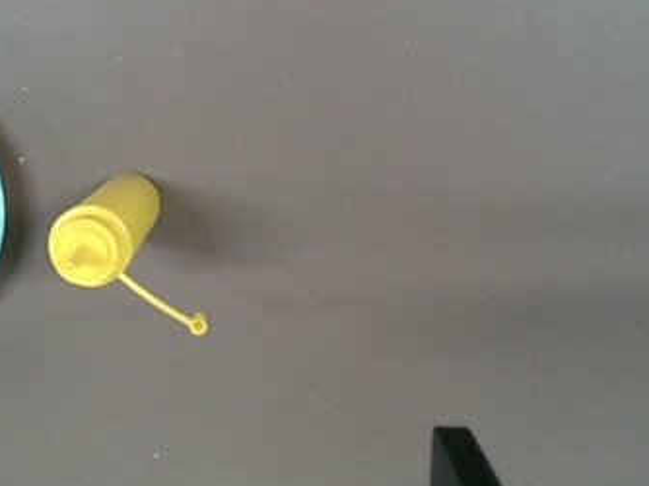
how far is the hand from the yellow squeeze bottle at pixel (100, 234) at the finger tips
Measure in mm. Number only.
266
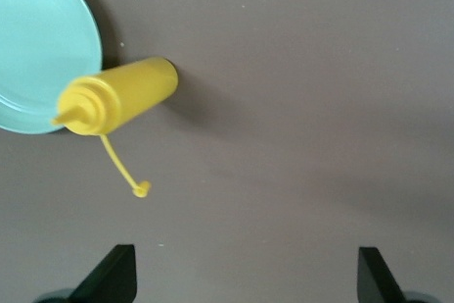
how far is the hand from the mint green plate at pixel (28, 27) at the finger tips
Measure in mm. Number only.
397
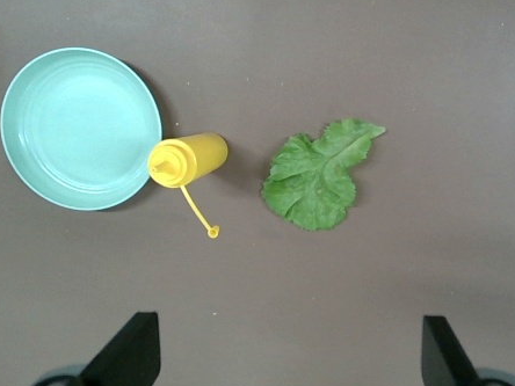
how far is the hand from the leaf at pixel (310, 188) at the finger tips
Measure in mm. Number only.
397
